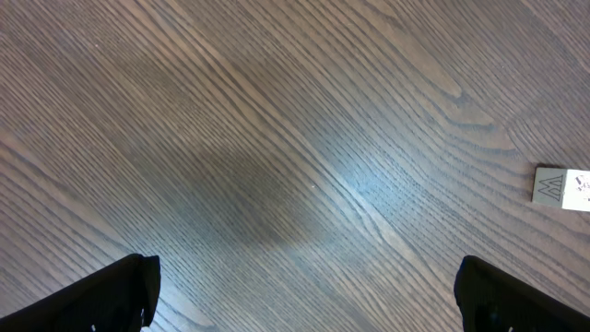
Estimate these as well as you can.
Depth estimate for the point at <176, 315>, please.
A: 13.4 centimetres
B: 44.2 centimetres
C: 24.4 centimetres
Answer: C
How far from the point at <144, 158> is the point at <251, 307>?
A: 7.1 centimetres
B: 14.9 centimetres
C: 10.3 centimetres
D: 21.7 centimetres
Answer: B
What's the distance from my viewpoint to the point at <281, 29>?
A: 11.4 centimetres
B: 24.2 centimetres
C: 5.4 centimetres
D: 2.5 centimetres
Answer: B
